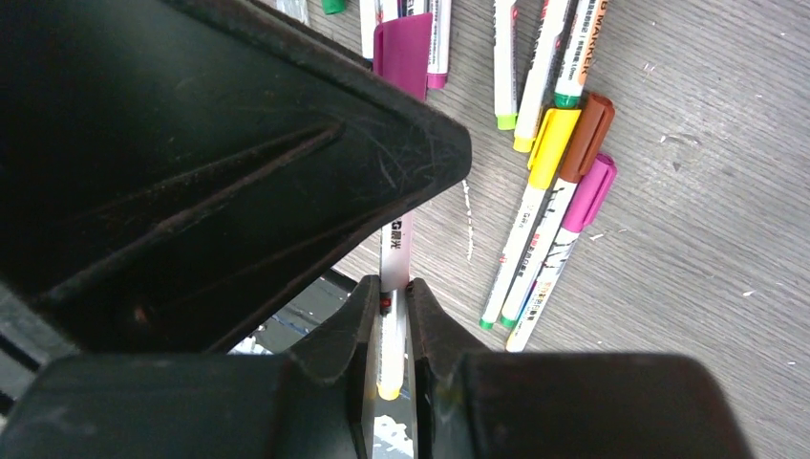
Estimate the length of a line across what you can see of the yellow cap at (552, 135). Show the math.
True span: about 4.0 cm
Endpoints: (532, 185), (564, 109)
Span in pixels = sqrt((564 - 532)^2 + (185 - 109)^2) = 82 px
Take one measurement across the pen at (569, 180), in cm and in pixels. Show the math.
True span: about 13.9 cm
Endpoints: (508, 326), (604, 98)
Span in pixels = sqrt((604 - 508)^2 + (326 - 98)^2) = 247 px
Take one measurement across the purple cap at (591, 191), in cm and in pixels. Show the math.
True span: about 4.0 cm
Endpoints: (572, 231), (609, 157)
Span in pixels = sqrt((609 - 572)^2 + (231 - 157)^2) = 83 px
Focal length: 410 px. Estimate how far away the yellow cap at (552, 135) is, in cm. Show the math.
Depth = focal length * true span / span in pixels = 410 * 4.0 / 82 = 20.0 cm
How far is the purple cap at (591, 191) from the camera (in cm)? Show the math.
Depth = focal length * true span / span in pixels = 410 * 4.0 / 83 = 19.8 cm
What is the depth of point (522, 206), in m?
0.22
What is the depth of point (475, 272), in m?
0.26
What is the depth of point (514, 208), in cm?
23.1
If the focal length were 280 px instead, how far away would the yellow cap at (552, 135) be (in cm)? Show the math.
Depth = focal length * true span / span in pixels = 280 * 4.0 / 82 = 13.7 cm
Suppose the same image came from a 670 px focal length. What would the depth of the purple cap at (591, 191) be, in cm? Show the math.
Depth = focal length * true span / span in pixels = 670 * 4.0 / 83 = 32.3 cm
